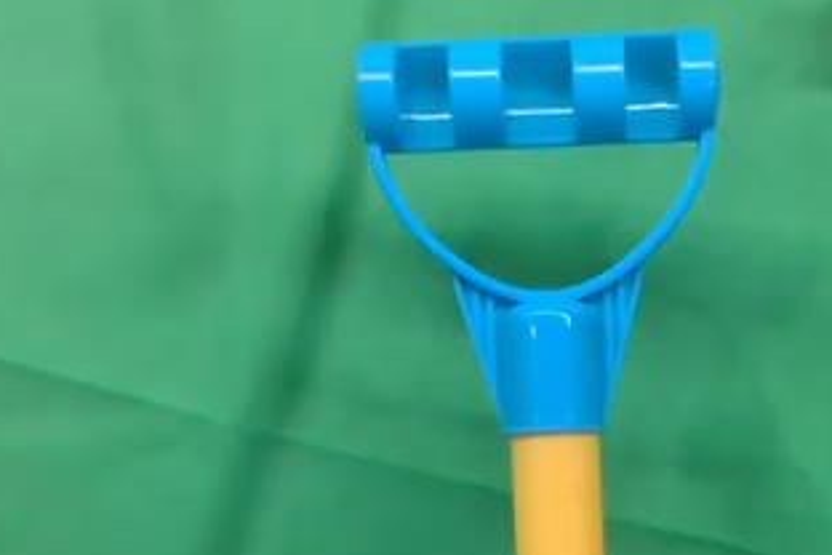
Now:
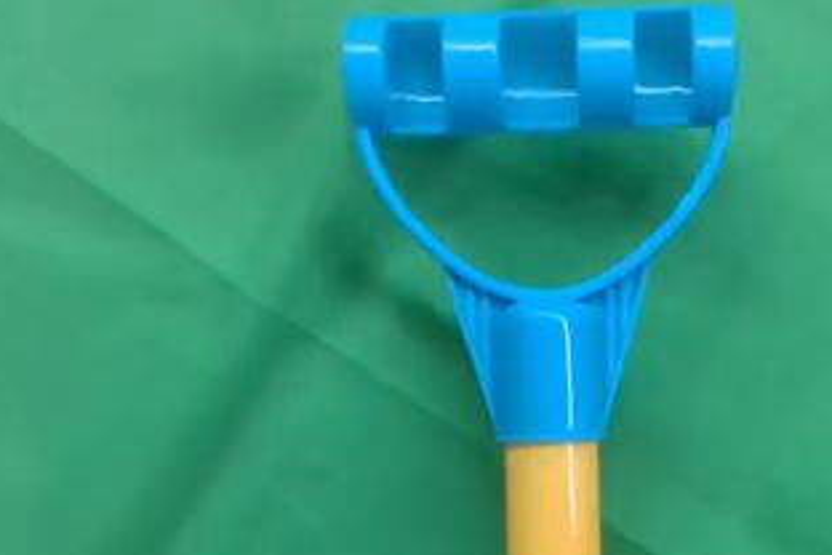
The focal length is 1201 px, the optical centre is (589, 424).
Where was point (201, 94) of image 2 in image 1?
[131, 279]
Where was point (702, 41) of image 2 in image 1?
moved
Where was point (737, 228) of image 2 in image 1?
[583, 233]
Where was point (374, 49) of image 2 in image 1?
moved
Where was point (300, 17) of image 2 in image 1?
[187, 192]
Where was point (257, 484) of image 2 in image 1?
out of view
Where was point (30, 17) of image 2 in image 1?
out of view
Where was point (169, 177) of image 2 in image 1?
[127, 352]
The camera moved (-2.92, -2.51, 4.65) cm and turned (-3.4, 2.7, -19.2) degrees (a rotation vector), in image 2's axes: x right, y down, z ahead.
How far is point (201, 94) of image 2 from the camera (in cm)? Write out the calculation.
Match in image 1: (131, 279)
Lens distortion: small
Without the rotation = (131, 279) rotated by (3.4, -2.7, 19.2) degrees = (148, 47)
Parallax in x = 148 - 201 = -53 px
Pixels from centre = 148 - 589 = -441 px
Depth = (focal length * move right - pixels from centre * move ahead) / parallax = (1201 * (-2.92) - (-441) * 4.65) / (-53) = (-3506.92 - (-2050.65)) / (-53) = -1456.27 / (-53) = 27.5 cm
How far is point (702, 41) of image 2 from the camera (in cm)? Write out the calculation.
Match in image 1: it moved, so can't triangulate
Estimated depth: about 20.0 cm
